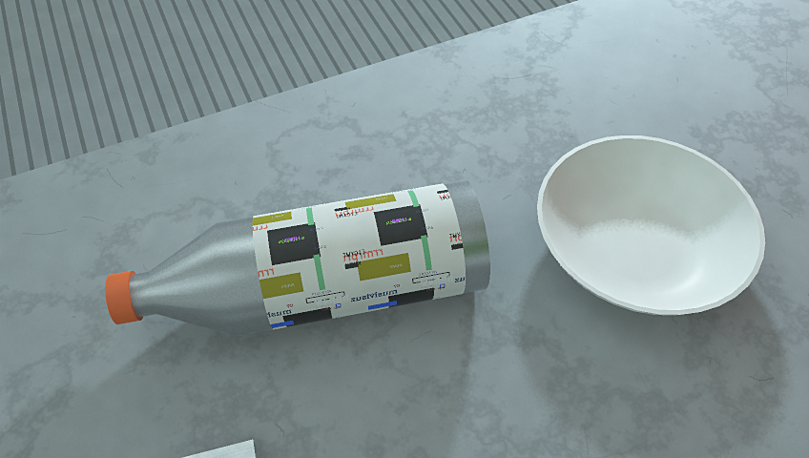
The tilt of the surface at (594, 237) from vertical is 90°.
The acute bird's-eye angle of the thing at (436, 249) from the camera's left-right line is 12°.
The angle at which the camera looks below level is 54°.
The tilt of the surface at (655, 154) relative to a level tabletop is 57°.
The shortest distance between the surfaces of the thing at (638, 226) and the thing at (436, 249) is 4 cm.
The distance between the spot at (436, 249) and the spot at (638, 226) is 16 cm.
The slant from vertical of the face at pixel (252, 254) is 75°.
